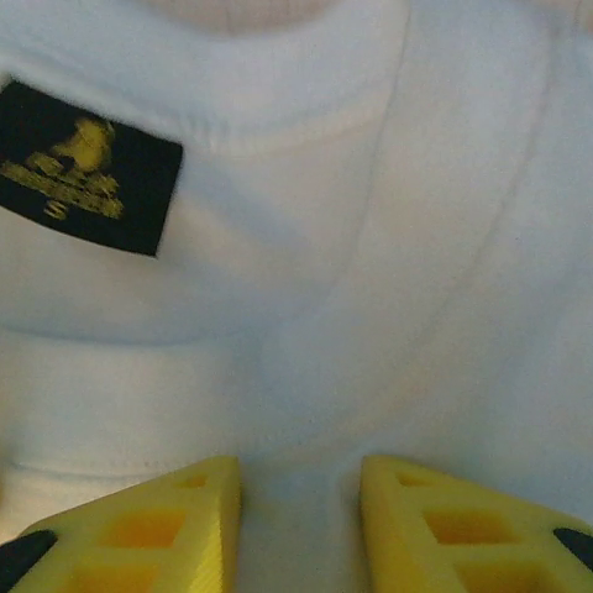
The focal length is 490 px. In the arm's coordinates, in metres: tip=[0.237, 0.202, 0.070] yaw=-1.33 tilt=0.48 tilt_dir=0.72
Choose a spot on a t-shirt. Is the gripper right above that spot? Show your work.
T-shirt: at (374, 227)
Spot straight below the gripper: (302, 478)
Error right in the image ≈ 0.013 m
Error up in the image ≈ 0.050 m
Image right, in the arm's axes = (cos(yaw), sin(yaw)) = (cos(-1.33), sin(-1.33)) = (0.238, -0.971)
Image up, in the arm's axes = (-sin(yaw), cos(yaw)) = (0.971, 0.238)
Move = error right × image right + error up × image up = 0.013 × (0.238, -0.971) + 0.050 × (0.971, 0.238) = (0.052, -0.001) m
Goal = tip + move = (0.237, 0.202) + (0.052, -0.001) = (0.289, 0.201) m
Length of the move = √(0.052² + (-0.001)²) = 0.052 m
Lined up (within 0.02 m)? 0.052 ≥ 0.02, so no
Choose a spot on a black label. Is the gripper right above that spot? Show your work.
Black label: at (71, 169)
Spot straight below the gripper: (302, 478)
Error right in the image ≈ -0.050 m
Error up in the image ≈ 0.064 m
Image right, in the arm's axes = (cos(yaw), sin(yaw)) = (cos(-1.33), sin(-1.33)) = (0.238, -0.971)
Image up, in the arm's axes = (-sin(yaw), cos(yaw)) = (0.971, 0.238)
Move = error right × image right + error up × image up = -0.050 × (0.238, -0.971) + 0.064 × (0.971, 0.238) = (0.050, 0.064) m
Goal = tip + move = (0.237, 0.202) + (0.050, 0.064) = (0.287, 0.266) m
Length of the move = √(0.050² + 0.064²) = 0.081 m
Lined up (within 0.02 m)? 0.081 ≥ 0.02, so no
